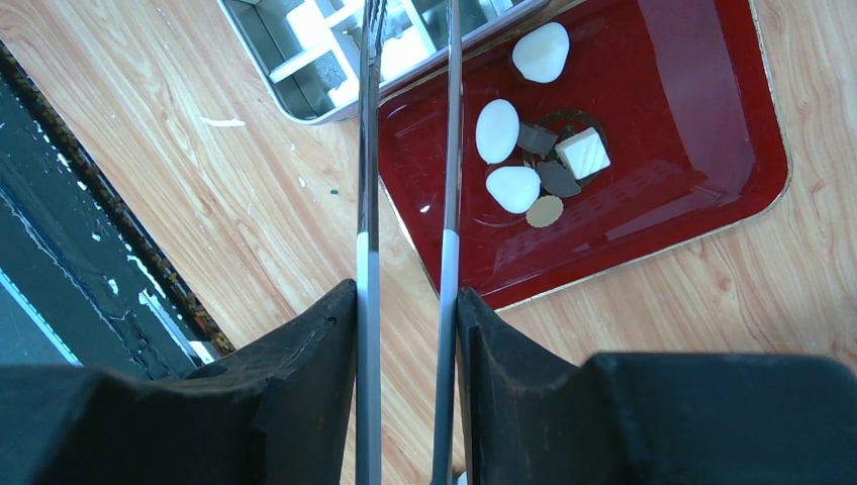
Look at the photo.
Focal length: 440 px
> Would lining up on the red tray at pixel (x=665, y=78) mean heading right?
yes
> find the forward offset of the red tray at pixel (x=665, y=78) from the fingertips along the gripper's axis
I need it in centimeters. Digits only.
17.2
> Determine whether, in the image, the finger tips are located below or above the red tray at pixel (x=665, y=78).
below
